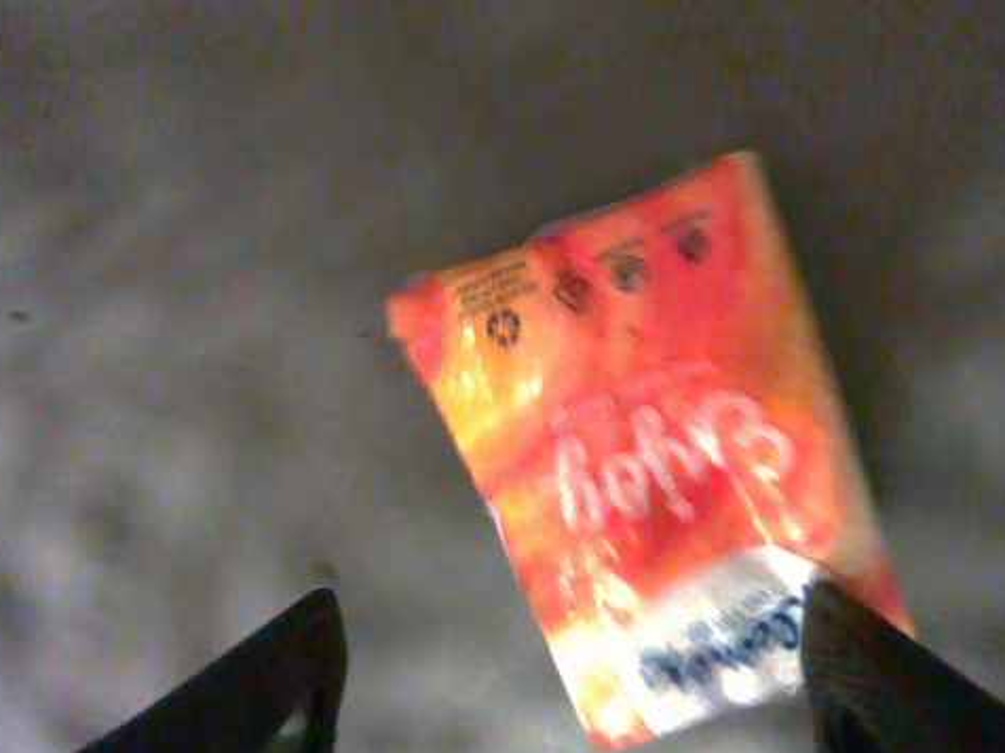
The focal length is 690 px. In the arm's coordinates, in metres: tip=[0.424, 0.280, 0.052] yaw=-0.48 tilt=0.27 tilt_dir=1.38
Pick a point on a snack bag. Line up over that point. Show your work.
Snack bag: at (615, 351)
Spot straight below the gripper: (571, 623)
Gap right in the picture ≈ 0.006 m
Gap up in the picture ≈ 0.039 m
Picture right, in the arm's axes = (cos(yaw), sin(yaw)) = (cos(-0.48), sin(-0.48)) = (0.887, -0.462)
Picture up, in the arm's axes = (-sin(yaw), cos(yaw)) = (0.462, 0.887)
Move = gap right · picture right + gap up · picture up = 0.006 · (0.887, -0.462) + 0.039 · (0.462, 0.887) = (0.023, 0.032) m
Target = tip + move = (0.424, 0.280) + (0.023, 0.032) = (0.447, 0.312) m
Length of the move = √(0.023² + 0.032²) = 0.039 m
Lined up before the move (within 0.02 m)? 0.039 ≥ 0.02, so no
